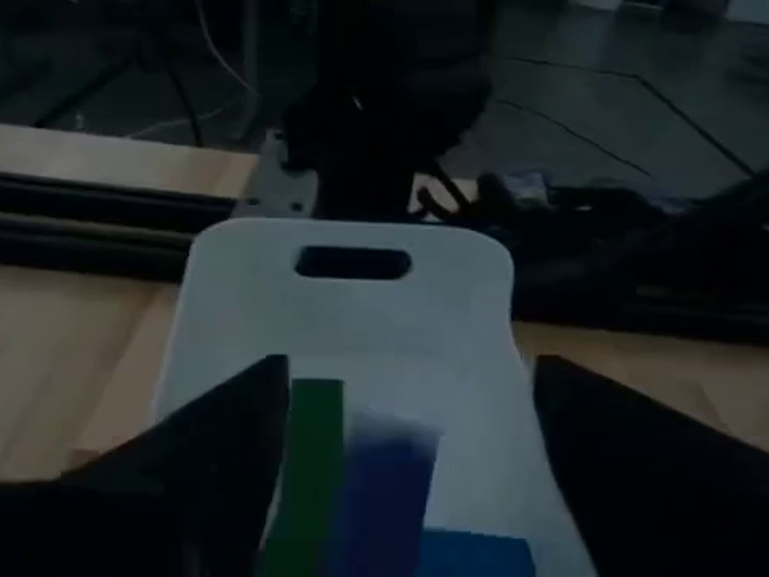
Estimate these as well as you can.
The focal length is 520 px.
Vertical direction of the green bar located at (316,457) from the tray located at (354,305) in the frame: down
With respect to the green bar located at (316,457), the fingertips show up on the right side of the frame.
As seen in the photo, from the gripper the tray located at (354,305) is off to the left.
